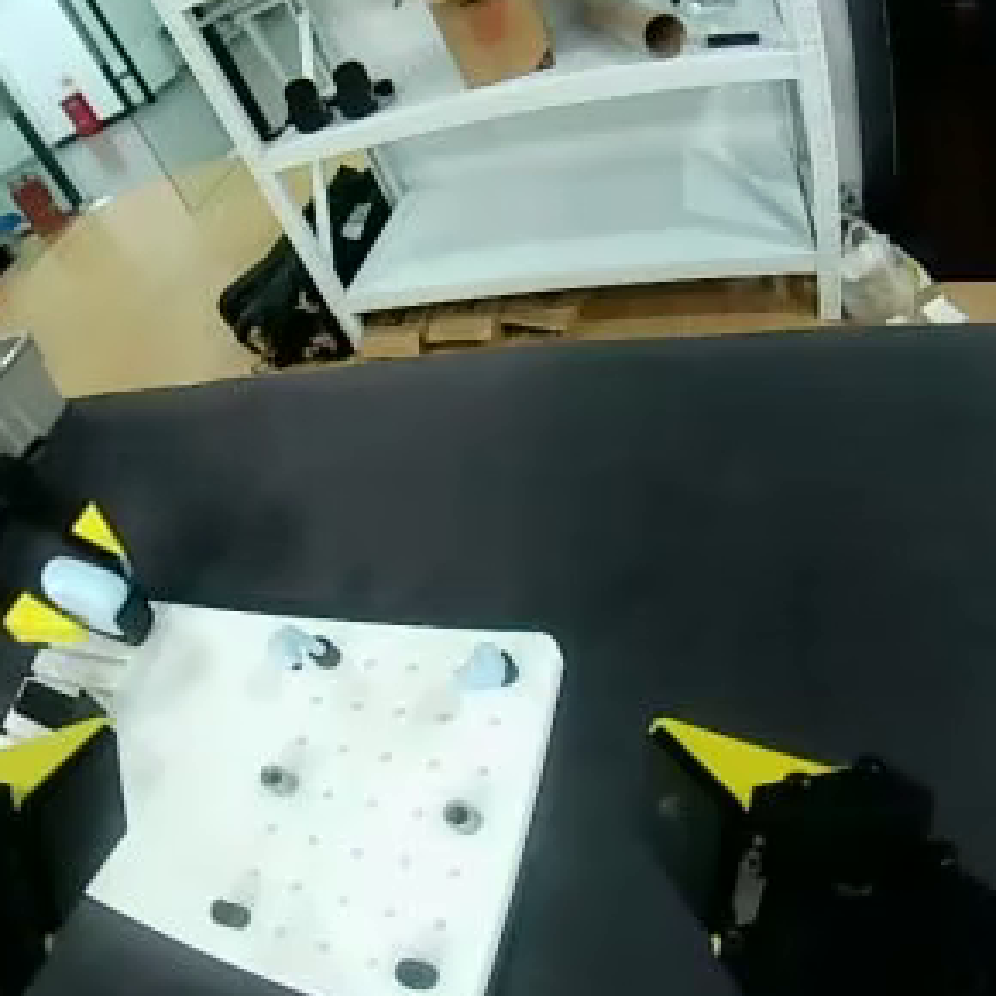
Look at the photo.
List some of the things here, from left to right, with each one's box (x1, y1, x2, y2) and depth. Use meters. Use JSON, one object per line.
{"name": "black bag", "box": [220, 168, 392, 367], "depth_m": 1.788}
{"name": "white metal shelf", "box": [264, 41, 800, 172], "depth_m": 1.104}
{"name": "white metal shelf", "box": [350, 158, 821, 316], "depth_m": 1.472}
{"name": "cardboard box", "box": [422, 302, 498, 347], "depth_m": 1.655}

